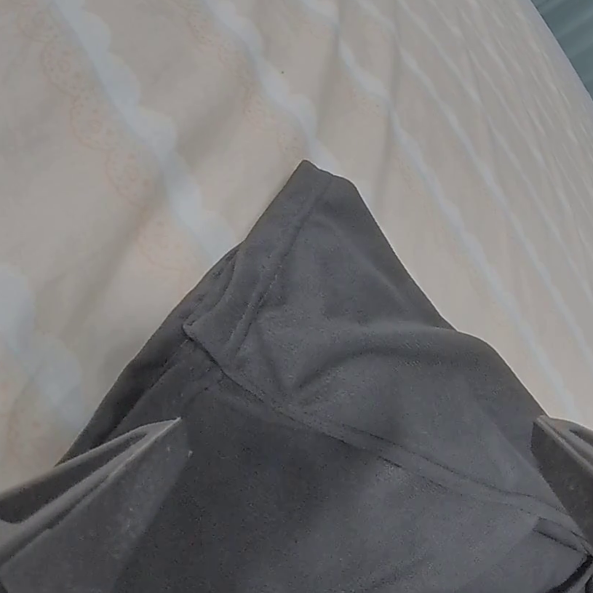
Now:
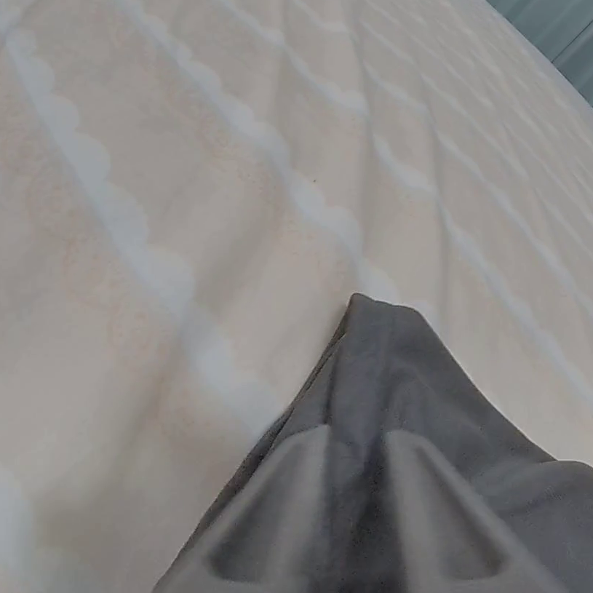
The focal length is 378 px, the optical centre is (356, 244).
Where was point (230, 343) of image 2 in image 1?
[200, 188]
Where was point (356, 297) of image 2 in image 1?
[303, 163]
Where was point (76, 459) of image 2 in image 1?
[71, 263]
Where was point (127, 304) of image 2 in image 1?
[121, 149]
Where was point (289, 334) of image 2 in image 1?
[249, 188]
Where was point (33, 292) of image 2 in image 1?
[43, 134]
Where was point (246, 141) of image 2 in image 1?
[226, 31]
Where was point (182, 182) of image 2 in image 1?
[170, 59]
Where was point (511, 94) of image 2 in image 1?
[482, 28]
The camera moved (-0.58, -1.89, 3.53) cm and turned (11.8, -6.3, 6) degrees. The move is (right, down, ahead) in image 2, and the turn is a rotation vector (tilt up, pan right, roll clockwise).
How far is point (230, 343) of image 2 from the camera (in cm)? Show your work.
In image 1: (200, 188)
Lens distortion: too large to triangulate
Depth ≈ 12.0 cm
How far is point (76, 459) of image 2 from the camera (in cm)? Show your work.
In image 1: (71, 263)
Lens distortion: too large to triangulate
Depth ≈ 7.8 cm
